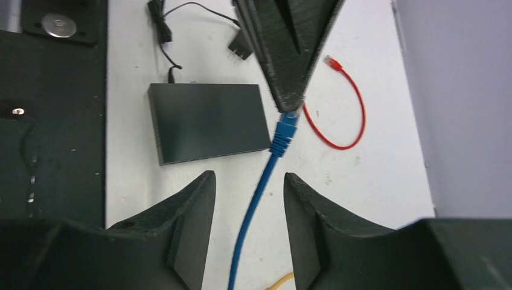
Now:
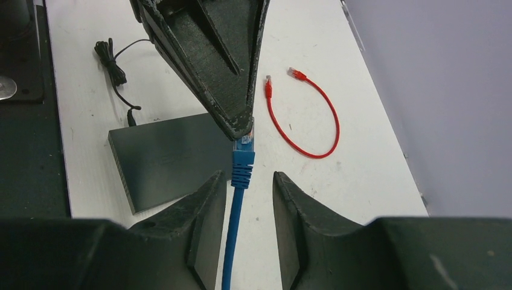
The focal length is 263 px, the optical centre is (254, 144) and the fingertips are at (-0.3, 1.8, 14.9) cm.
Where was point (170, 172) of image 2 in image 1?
[203, 132]
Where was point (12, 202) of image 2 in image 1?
[59, 132]
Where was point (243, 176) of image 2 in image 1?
[281, 145]
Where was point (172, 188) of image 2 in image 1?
[201, 148]
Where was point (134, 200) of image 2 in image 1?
[164, 152]
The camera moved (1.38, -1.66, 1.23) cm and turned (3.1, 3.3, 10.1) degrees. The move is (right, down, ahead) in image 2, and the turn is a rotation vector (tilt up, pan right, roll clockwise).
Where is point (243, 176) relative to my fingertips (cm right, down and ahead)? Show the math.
Match in image 1: (281, 145)
Lens distortion: small
With the camera's turn undone = (281, 145) rotated by (-3.1, -3.3, -10.1) degrees = (267, 156)
Disparity in x = 267 − 243 = 24 px
Pixels from centre = 267 − 254 = 13 px
Depth = (focal length × move right − pixels from centre × move ahead) / disparity = (263 × 1.38 − 13 × 1.23) / 24 = (362.94 − 15.99) / 24 = 346.95 / 24 = 14.5 cm
Right of the camera = (x − centre x) × depth / focal length = (243 − 254) × 14.5 / 263 = -0.6 cm
Down from the camera = (y − centre y) × depth / focal length = (176 − 144) × 14.5 / 263 = 1.8 cm
From the fingertips = (right, down, depth) − fingertips = (-0.6, 1.8, 14.5) − (-0.3, 1.8, 14.9) = (-0.3, 0.0, -0.4) cm
Between the fingers? yes
